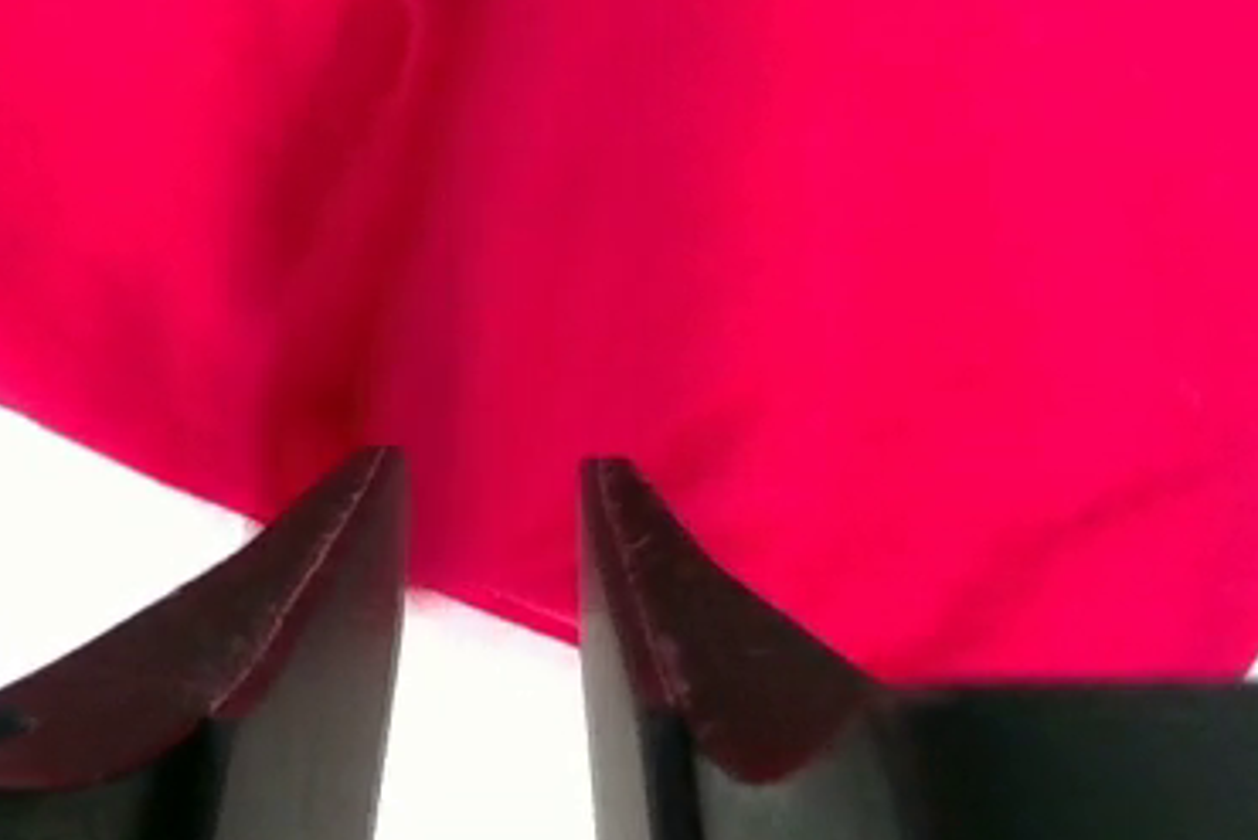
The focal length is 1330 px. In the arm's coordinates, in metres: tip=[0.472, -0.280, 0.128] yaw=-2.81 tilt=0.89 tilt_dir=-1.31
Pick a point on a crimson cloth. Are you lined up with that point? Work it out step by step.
Crimson cloth: pixel (868, 11)
Spot straight below the gripper: (470, 433)
Offset right in the image ≈ 0.067 m
Offset up in the image ≈ 0.071 m
Image right, in the arm's axes = (cos(yaw), sin(yaw)) = (cos(-2.81), sin(-2.81)) = (-0.946, -0.326)
Image up, in the arm's axes = (-sin(yaw), cos(yaw)) = (0.326, -0.946)
Move = offset right * image right + offset up * image up = 0.067 * (-0.946, -0.326) + 0.071 * (0.326, -0.946) = (-0.040, -0.089) m
Goal = tip + move = (0.472, -0.280) + (-0.040, -0.089) = (0.432, -0.369) m
Distance to move = sqrt((-0.040)^2 + (-0.089)^2) = 0.098 m
Lined up (within 0.02 m)? 0.098 >= 0.02, so no
